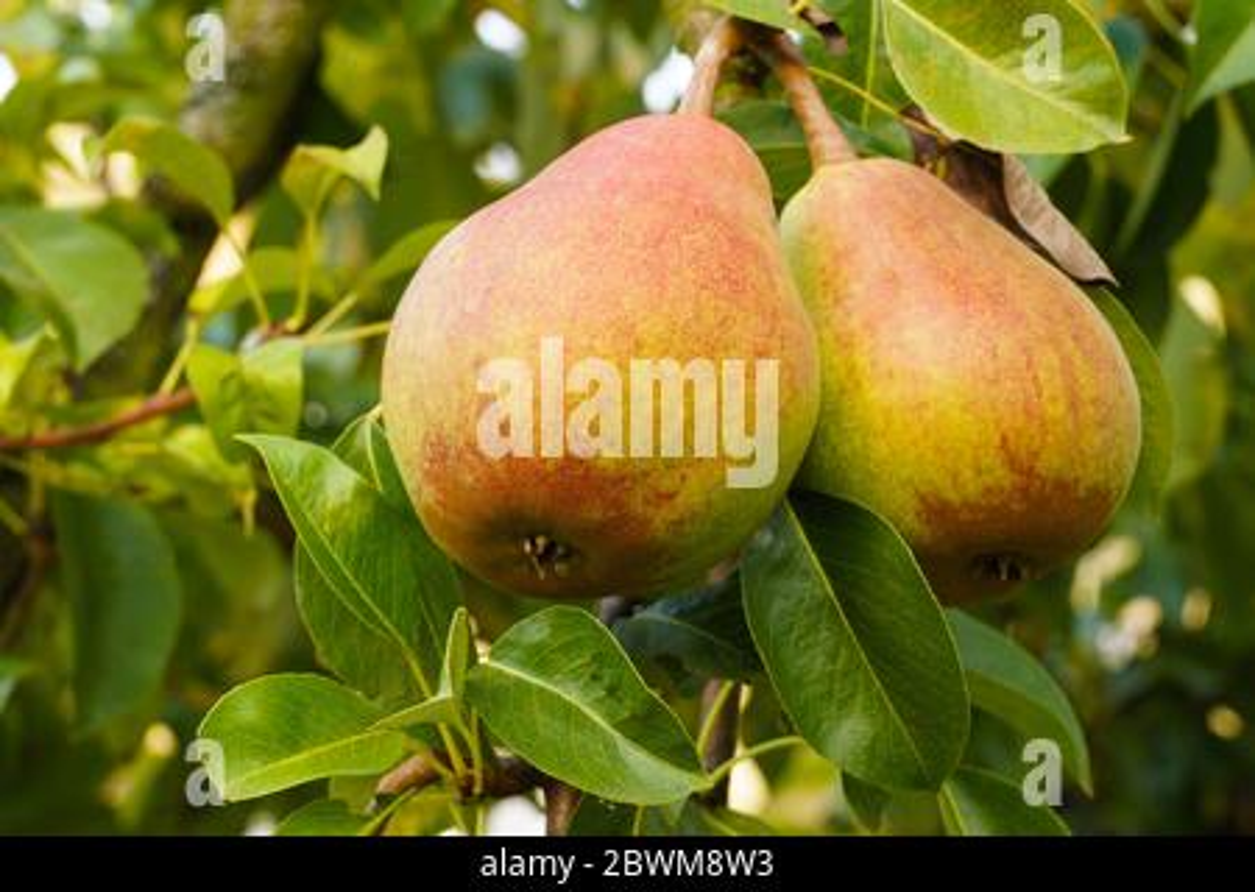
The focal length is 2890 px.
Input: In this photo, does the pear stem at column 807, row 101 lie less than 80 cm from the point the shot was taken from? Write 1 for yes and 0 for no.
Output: 1
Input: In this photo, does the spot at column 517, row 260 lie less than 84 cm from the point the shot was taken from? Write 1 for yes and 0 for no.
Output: 1
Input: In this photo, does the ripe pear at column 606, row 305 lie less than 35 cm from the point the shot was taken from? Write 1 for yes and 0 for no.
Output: 0
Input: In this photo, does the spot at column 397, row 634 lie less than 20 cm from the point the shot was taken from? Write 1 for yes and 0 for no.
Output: 0
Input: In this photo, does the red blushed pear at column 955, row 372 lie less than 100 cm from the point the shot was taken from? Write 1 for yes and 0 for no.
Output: 1
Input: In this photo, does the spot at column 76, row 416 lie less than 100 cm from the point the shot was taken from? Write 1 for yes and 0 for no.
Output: 1
